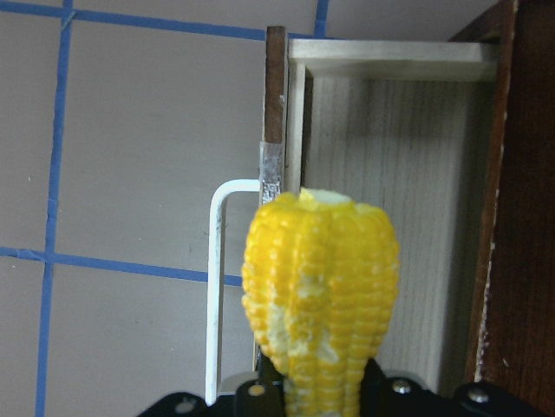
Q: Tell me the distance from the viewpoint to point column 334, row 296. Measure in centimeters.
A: 11.1 cm
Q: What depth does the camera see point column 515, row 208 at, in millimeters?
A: 180 mm
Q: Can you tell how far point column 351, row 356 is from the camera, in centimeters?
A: 11.7 cm
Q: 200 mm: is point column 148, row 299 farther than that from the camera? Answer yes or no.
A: yes
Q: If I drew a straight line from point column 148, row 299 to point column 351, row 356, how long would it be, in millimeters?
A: 335 mm
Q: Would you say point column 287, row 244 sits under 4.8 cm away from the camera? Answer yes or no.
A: no
